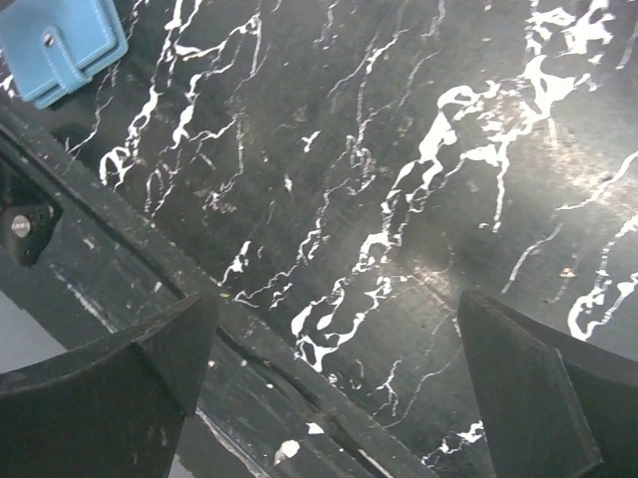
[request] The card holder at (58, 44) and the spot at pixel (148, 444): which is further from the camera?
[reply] card holder at (58, 44)
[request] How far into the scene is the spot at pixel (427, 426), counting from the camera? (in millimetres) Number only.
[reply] 292
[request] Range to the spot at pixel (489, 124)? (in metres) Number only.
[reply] 0.255
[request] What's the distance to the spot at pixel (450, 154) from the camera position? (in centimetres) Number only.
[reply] 26.5
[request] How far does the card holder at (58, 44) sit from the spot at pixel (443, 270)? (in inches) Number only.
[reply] 12.9
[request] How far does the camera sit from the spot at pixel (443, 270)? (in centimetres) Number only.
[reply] 27.5
